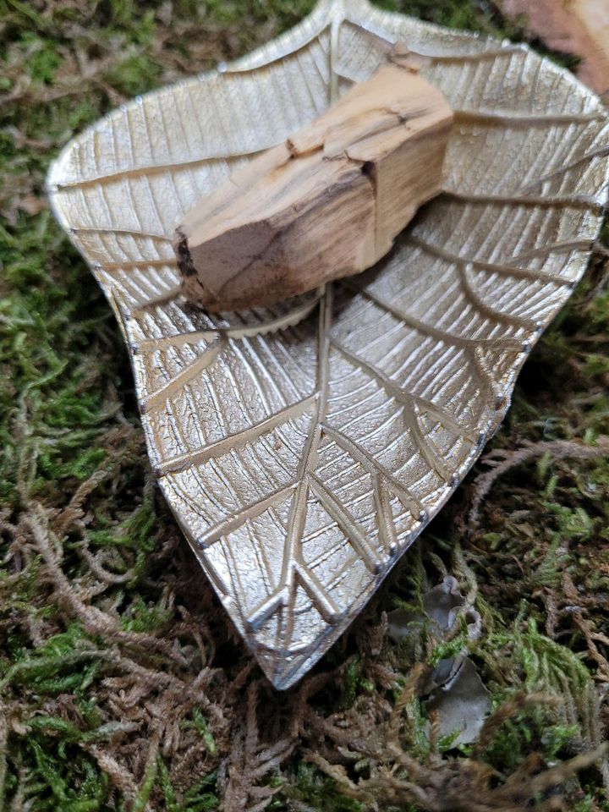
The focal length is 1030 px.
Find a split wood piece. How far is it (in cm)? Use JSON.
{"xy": [319, 197], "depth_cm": 18.0}
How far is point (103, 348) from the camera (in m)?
0.208
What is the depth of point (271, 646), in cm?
15.2
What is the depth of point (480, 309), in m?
0.186
